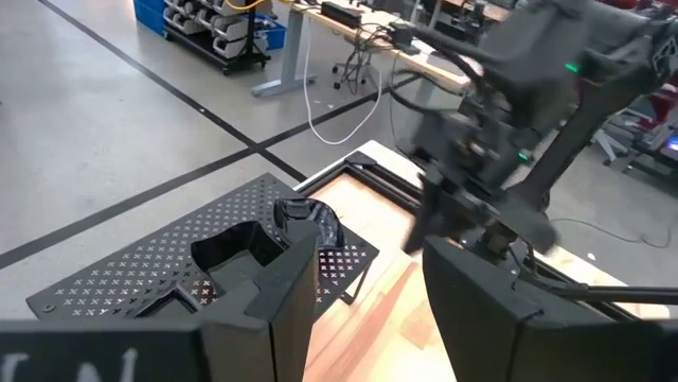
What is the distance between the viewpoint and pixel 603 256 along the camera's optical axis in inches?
84.59

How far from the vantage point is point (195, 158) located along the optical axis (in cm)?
202.5

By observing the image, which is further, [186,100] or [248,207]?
[186,100]

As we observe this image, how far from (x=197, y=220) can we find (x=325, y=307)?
0.198 meters

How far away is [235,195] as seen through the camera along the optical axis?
0.488 m

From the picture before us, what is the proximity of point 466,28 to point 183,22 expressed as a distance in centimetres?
236.6

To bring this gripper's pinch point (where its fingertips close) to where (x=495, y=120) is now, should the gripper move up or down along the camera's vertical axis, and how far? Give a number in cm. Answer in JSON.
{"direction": "up", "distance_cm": 8.0}

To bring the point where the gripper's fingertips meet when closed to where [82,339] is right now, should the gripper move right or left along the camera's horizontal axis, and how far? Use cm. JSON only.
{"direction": "left", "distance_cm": 3.6}

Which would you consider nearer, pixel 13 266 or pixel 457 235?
pixel 457 235

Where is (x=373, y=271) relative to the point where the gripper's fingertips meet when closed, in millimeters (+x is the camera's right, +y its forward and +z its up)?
(47, 505, -119)

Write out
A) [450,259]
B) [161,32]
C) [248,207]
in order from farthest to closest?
[161,32]
[248,207]
[450,259]

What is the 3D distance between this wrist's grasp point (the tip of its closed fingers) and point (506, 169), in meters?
0.234

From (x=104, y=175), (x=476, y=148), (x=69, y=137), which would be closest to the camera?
(x=476, y=148)

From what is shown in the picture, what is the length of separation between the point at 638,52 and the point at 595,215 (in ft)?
9.044

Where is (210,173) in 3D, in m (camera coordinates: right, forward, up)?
(-0.752, 1.957, 0.117)

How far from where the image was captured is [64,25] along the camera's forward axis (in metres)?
2.901

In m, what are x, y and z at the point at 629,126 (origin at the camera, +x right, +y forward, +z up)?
(2.699, 3.175, 0.629)

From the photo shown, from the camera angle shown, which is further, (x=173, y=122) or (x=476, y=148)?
(x=173, y=122)

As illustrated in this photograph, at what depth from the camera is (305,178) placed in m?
2.118

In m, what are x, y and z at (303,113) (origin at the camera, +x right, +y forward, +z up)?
(-0.301, 2.707, 0.638)

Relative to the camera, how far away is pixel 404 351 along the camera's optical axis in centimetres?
51.3

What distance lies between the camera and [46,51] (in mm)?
2537

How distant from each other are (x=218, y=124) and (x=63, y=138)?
860 mm

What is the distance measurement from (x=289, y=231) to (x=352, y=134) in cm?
224.2

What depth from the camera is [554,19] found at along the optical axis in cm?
23.9

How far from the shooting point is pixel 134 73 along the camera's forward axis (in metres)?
2.589

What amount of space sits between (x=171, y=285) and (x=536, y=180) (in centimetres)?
57.6
